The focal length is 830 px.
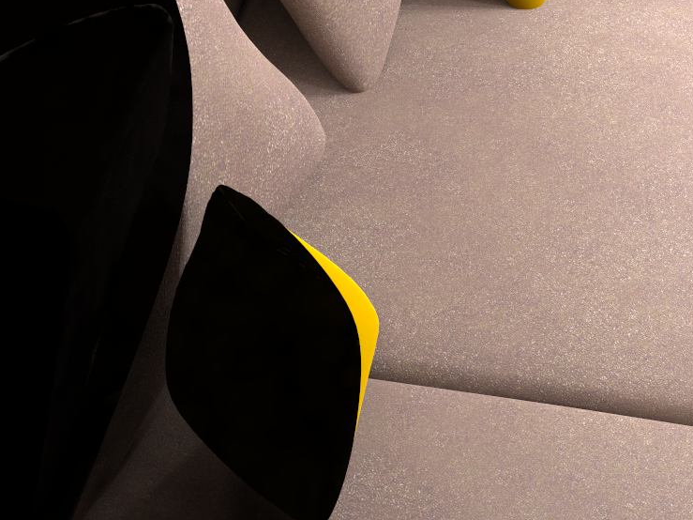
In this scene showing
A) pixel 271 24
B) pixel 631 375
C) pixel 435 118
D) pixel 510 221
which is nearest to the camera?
pixel 631 375

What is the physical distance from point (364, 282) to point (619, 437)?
37 centimetres

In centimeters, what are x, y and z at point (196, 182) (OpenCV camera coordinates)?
(-16, -8, 89)

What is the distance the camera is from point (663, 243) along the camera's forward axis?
1.14 meters

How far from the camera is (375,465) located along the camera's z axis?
944 mm

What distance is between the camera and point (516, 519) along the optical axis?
0.91m

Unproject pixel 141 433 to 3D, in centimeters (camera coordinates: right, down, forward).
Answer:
(-23, 20, 97)

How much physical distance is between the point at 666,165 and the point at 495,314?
0.38m

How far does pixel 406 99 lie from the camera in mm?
1288

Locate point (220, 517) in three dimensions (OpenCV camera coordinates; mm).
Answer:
(-132, 272, 904)

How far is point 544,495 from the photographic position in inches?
36.5

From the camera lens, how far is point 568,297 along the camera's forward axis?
1091mm

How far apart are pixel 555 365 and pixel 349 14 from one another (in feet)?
1.96

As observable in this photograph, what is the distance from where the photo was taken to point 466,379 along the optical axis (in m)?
1.04

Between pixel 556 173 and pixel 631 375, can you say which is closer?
pixel 631 375

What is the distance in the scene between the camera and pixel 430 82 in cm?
131

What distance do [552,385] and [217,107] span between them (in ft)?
1.73

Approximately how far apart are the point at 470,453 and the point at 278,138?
0.45m

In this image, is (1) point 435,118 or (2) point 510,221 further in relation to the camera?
(1) point 435,118

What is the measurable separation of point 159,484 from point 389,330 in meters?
0.33

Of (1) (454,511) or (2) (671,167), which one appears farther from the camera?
(2) (671,167)

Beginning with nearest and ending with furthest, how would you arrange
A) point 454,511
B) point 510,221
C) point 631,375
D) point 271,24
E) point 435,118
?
point 454,511 < point 631,375 < point 510,221 < point 435,118 < point 271,24

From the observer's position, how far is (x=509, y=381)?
1.04 m
